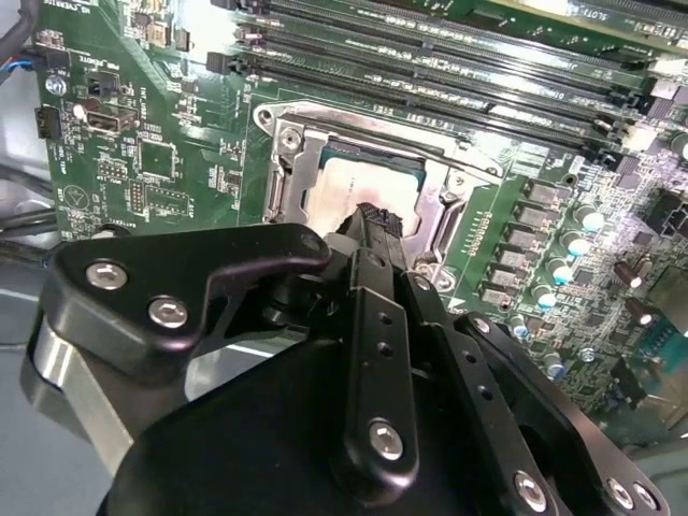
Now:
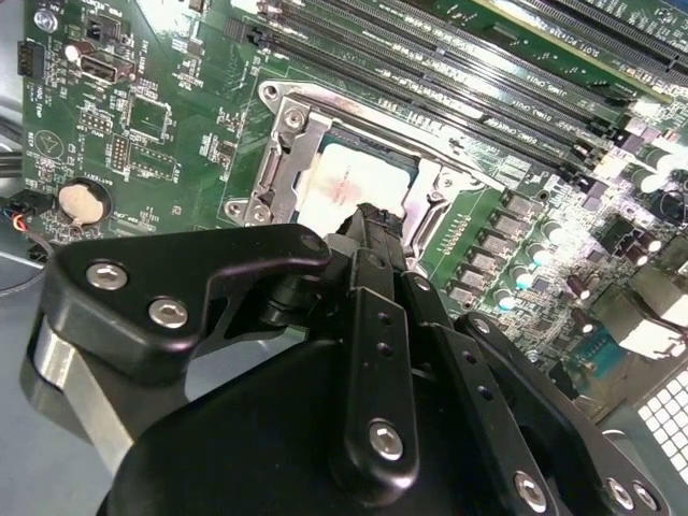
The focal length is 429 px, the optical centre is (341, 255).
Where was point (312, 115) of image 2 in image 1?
[307, 133]
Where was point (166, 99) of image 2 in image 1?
[170, 139]
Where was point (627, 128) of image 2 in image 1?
[653, 92]
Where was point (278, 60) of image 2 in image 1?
[268, 84]
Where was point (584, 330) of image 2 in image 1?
[642, 321]
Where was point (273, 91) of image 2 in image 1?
[267, 115]
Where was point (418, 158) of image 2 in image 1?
[423, 159]
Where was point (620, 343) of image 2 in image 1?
[685, 333]
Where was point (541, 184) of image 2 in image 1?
[565, 168]
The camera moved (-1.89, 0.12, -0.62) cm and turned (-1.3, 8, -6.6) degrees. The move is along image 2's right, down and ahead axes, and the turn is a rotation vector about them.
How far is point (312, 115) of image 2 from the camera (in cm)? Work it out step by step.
In image 1: (307, 133)
Lens distortion: small
Without the rotation = (307, 133) rotated by (1.3, -8, 6.6) degrees = (261, 113)
Disparity in x = 261 - 312 = -51 px
Pixels from centre = 261 - 341 = -80 px
Depth = (focal length * move right - pixels from centre * move ahead) / disparity = (429 * (-1.89) - (-80) * (-0.62)) / (-51) = (-810.81 - 49.6) / (-51) = -860.41 / (-51) = 16.9 cm
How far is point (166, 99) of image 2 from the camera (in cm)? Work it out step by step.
In image 1: (170, 139)
Lens distortion: small
Without the rotation = (170, 139) rotated by (1.3, -8, 6.6) degrees = (111, 96)
Disparity in x = 111 - 166 = -55 px
Pixels from centre = 111 - 341 = -230 px
Depth = (focal length * move right - pixels from centre * move ahead) / disparity = (429 * (-1.89) - (-230) * (-0.62)) / (-55) = (-810.81 - 142.6) / (-55) = -953.41 / (-55) = 17.3 cm
